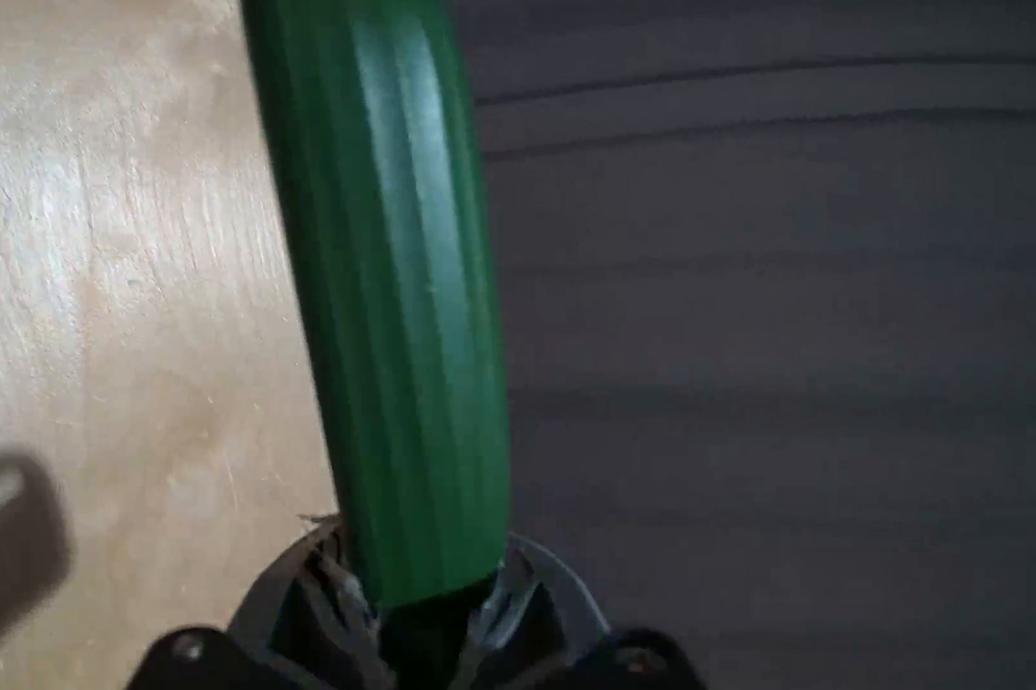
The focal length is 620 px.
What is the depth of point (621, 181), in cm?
94.5
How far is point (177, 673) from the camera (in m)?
0.07
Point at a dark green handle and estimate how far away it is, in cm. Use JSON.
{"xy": [360, 78], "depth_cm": 6.8}
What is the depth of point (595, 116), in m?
0.92
